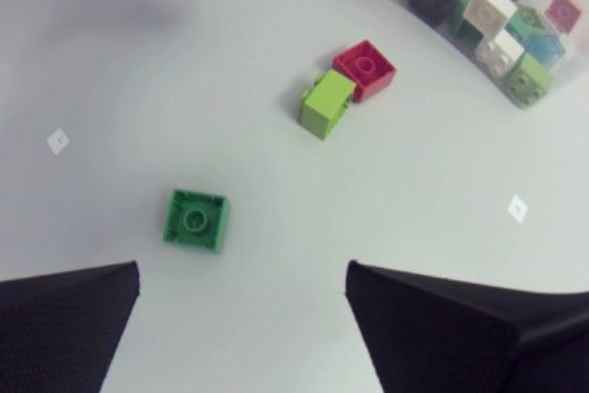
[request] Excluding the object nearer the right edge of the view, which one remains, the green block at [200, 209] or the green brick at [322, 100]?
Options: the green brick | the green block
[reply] the green block
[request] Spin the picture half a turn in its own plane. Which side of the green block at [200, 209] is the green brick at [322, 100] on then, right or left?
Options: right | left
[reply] left
